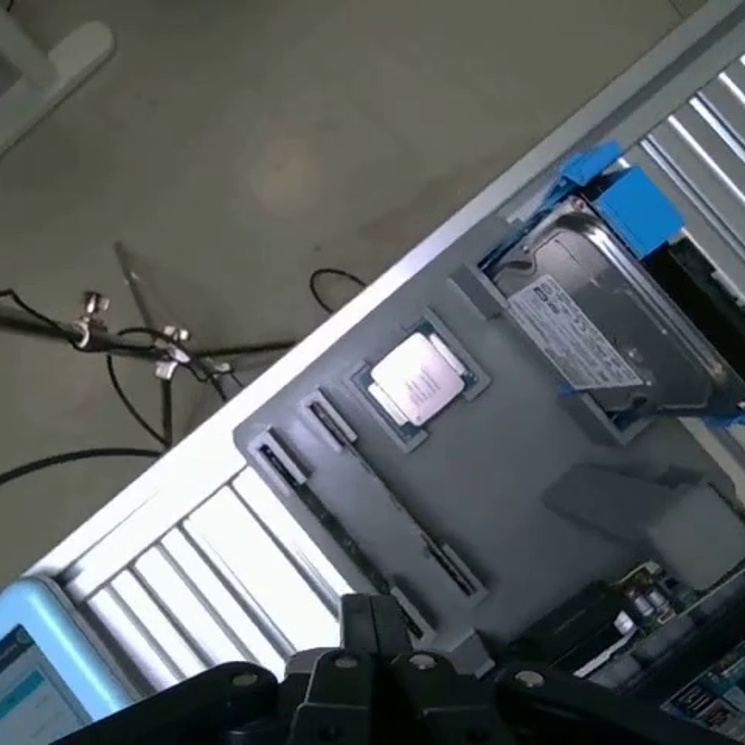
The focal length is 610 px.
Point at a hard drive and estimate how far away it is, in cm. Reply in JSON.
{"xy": [601, 332], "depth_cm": 25.6}
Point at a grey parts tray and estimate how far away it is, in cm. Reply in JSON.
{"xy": [567, 461], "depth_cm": 35.2}
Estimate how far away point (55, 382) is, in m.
1.243
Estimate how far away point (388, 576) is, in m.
0.350
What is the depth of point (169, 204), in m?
1.255
